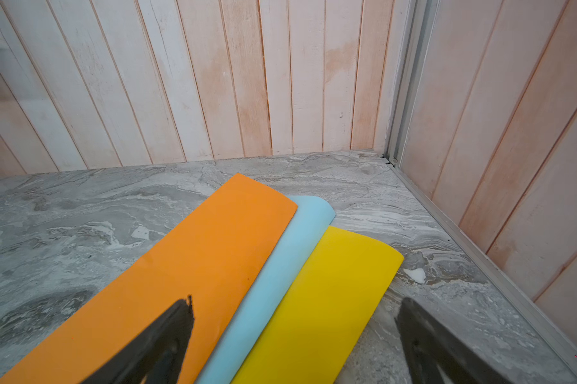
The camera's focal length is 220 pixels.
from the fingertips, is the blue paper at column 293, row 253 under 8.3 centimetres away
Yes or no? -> No
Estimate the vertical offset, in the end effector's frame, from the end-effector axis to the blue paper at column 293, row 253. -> Down by 8.7 centimetres
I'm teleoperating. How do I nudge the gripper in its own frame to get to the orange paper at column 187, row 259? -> Left by 11.2 centimetres, down by 6.9 centimetres and forward by 10.2 centimetres
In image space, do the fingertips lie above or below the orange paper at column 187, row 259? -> Below
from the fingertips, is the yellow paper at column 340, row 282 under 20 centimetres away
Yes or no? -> Yes
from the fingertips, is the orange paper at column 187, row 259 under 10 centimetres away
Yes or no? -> No
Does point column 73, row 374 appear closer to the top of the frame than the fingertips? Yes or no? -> No
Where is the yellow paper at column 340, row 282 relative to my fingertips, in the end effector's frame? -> Right by 4.3 centimetres, down by 8.8 centimetres and forward by 9.4 centimetres
